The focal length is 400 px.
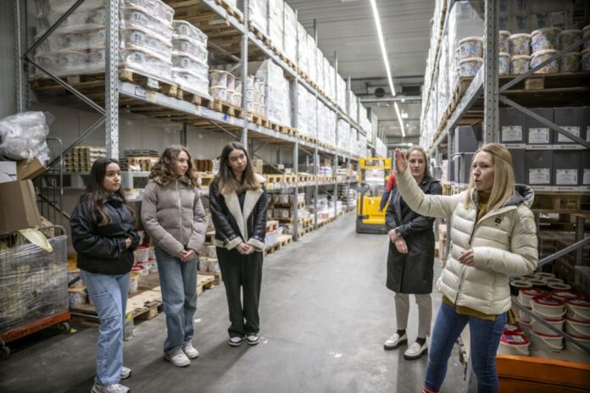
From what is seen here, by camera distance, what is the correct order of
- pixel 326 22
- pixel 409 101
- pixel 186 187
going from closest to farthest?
1. pixel 186 187
2. pixel 326 22
3. pixel 409 101

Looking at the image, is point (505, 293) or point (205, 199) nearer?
point (505, 293)

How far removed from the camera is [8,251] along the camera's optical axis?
343 centimetres

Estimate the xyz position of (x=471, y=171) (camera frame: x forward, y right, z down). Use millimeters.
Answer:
(2441, 1088, -154)

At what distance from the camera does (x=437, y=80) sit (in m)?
8.06

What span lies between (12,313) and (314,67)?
8.98m

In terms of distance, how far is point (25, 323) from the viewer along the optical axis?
3.58 meters

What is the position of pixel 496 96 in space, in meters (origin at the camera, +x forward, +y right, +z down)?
(3.07, 1.56, -0.78)

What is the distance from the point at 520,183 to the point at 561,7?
6.68ft

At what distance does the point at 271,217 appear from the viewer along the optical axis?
1020cm

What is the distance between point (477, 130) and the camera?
4465 mm

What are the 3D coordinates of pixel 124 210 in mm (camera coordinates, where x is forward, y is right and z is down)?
(3141, -1352, 111)

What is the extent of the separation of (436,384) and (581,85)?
2706mm

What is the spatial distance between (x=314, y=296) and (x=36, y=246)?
3.32 m

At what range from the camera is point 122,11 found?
4.11 metres

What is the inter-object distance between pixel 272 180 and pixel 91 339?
4900 mm

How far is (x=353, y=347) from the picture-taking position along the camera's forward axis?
12.5 ft

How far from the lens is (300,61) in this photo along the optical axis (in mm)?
9453

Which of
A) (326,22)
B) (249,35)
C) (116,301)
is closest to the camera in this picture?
(116,301)

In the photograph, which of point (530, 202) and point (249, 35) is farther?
point (249, 35)

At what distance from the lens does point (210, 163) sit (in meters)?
6.29

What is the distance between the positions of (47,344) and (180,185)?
2049 millimetres

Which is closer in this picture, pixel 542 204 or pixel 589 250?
pixel 542 204
